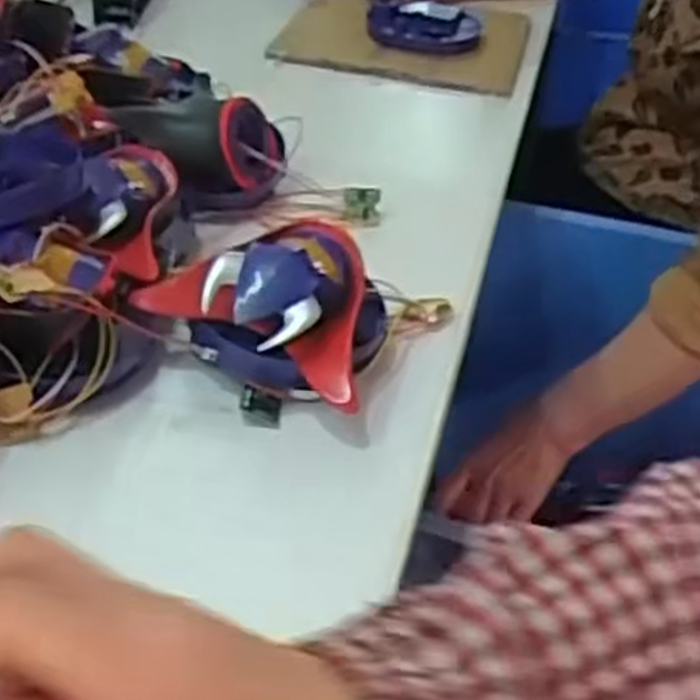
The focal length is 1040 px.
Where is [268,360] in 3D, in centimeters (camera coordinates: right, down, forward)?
(-4.2, 0.5, 53.6)

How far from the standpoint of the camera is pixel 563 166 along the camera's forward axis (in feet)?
3.40

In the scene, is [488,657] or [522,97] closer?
[488,657]

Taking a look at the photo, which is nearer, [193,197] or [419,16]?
[193,197]

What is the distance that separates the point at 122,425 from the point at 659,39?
0.65 metres

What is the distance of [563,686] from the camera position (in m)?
0.30

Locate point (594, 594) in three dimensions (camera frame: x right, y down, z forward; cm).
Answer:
(7.2, 7.2, 31.8)

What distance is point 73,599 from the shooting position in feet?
0.84

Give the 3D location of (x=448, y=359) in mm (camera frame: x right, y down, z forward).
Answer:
(55, 5, 589)

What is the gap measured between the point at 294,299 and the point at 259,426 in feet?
0.22

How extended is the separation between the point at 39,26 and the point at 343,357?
0.42 meters

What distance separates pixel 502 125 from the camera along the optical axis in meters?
0.93

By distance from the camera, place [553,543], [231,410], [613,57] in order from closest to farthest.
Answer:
[553,543]
[231,410]
[613,57]

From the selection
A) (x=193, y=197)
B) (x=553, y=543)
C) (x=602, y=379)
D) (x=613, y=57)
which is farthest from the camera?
(x=613, y=57)

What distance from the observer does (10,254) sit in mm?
517

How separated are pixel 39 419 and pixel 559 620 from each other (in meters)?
0.29

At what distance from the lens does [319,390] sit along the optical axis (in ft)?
1.74

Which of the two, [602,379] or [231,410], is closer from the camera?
[231,410]

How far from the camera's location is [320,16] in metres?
1.03

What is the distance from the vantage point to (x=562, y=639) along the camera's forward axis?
12.09 inches

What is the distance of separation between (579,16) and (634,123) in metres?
0.15

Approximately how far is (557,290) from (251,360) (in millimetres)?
438

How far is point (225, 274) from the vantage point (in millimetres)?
537
